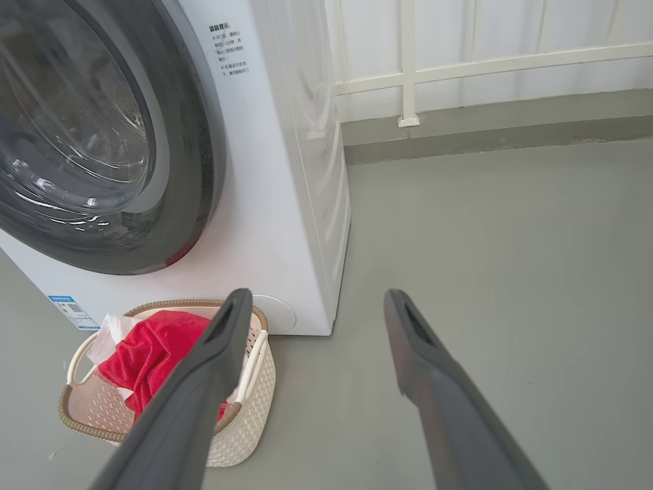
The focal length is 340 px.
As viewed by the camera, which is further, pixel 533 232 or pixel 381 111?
pixel 381 111

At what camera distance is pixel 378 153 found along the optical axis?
4.100 feet

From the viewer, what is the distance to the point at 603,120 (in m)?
1.081

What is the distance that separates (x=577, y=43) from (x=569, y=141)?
344 mm

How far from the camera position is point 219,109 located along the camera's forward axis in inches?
15.15

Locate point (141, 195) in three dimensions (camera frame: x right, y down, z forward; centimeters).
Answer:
(-25.4, -6.8, 44.7)

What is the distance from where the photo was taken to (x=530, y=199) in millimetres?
926

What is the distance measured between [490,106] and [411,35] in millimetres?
401

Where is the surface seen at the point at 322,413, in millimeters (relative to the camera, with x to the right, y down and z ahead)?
(-7, 278, 529)

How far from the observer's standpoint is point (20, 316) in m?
0.865

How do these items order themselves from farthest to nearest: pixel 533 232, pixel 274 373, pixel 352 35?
pixel 352 35, pixel 533 232, pixel 274 373

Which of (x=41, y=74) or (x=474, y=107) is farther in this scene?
(x=474, y=107)

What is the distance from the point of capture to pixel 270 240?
495mm

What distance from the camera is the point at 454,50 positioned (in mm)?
1238

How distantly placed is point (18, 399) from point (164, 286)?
17.76 inches

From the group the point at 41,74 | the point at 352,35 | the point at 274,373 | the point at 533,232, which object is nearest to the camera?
the point at 41,74

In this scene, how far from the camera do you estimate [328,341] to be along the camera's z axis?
0.641m

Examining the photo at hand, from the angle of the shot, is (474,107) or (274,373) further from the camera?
(474,107)

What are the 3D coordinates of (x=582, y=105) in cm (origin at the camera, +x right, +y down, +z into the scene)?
(86.2, -46.9, 118.7)

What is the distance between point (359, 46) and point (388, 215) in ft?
2.295

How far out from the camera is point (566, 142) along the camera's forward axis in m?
1.129

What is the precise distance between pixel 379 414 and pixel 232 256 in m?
0.343

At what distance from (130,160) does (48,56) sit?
14.4 cm
